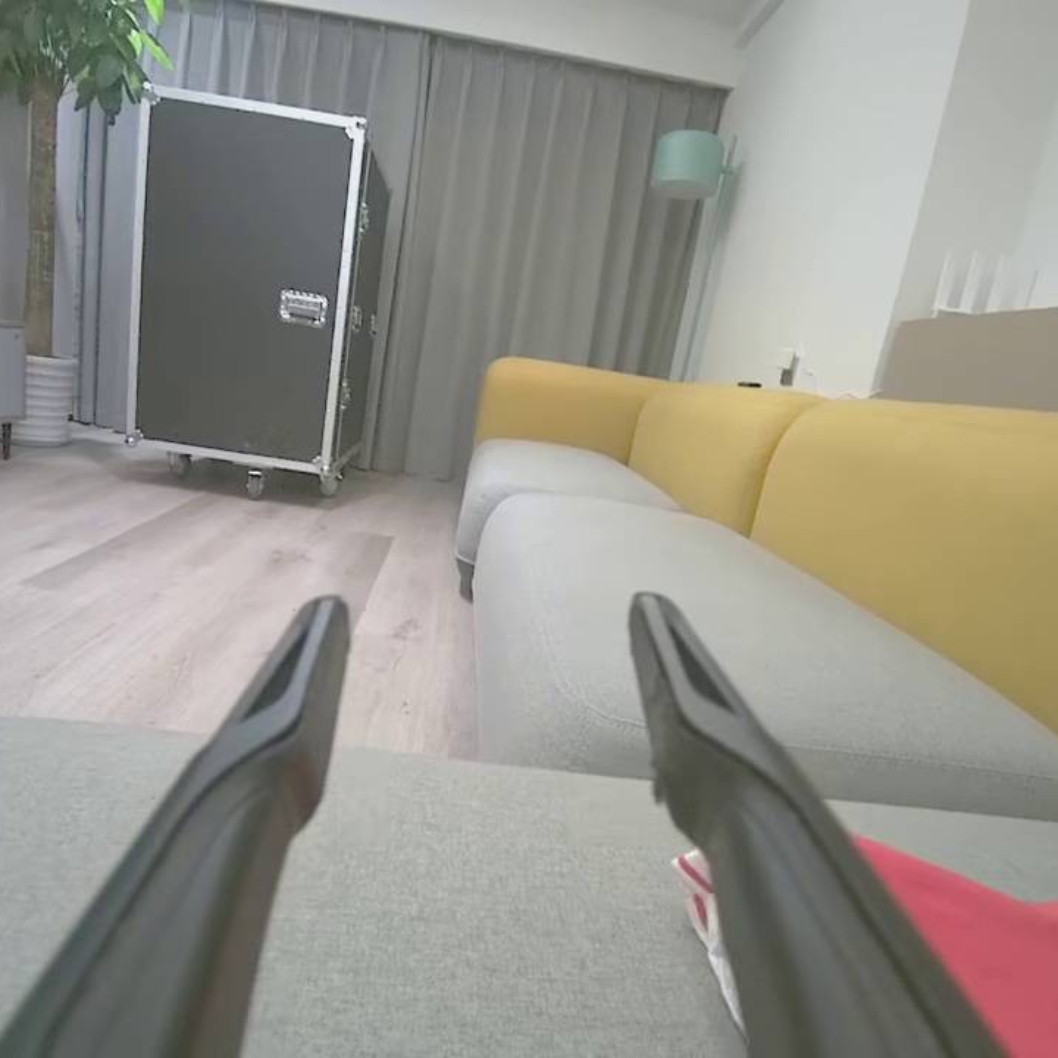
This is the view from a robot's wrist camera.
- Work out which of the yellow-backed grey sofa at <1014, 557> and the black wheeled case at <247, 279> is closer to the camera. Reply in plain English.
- The yellow-backed grey sofa.
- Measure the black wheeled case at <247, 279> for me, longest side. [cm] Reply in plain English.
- Roughly 117cm at its longest.
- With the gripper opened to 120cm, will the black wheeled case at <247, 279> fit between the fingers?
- Yes.
